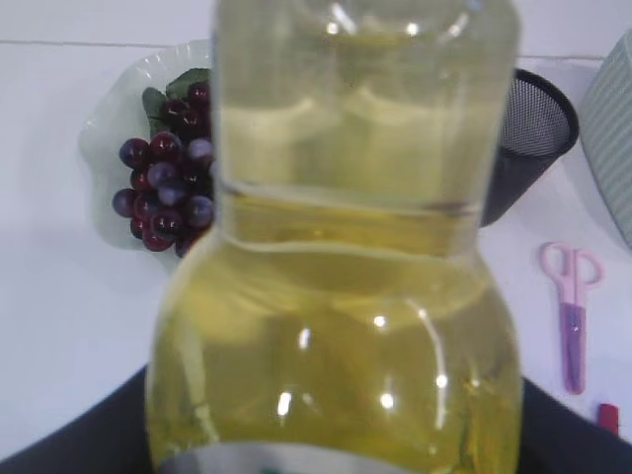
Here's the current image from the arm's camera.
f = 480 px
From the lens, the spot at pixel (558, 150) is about 329 millimeters away.
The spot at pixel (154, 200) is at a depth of 299 millimeters.
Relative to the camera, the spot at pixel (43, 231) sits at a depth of 353 millimeters.
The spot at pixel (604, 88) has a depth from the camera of 425 millimeters.
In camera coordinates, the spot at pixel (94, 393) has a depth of 308 millimeters.
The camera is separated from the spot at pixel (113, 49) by 440 millimeters.
